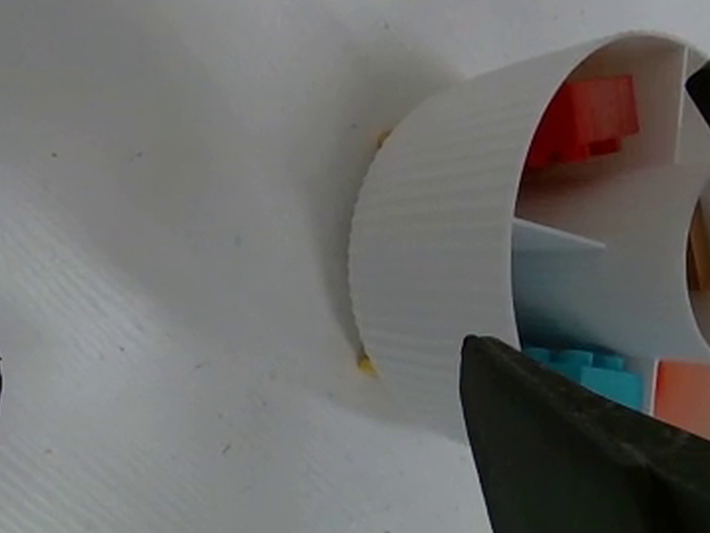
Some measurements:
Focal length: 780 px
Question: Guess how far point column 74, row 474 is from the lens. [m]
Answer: 0.236

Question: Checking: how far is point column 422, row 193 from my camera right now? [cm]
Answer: 24.9

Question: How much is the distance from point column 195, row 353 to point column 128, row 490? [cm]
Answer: 5.0

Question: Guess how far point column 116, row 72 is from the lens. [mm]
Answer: 245

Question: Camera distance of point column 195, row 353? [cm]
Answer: 26.2

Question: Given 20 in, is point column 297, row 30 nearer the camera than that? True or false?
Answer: true

